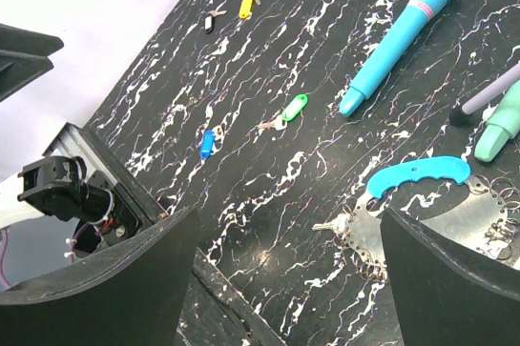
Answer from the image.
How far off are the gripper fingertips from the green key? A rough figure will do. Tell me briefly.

The gap is 422mm.

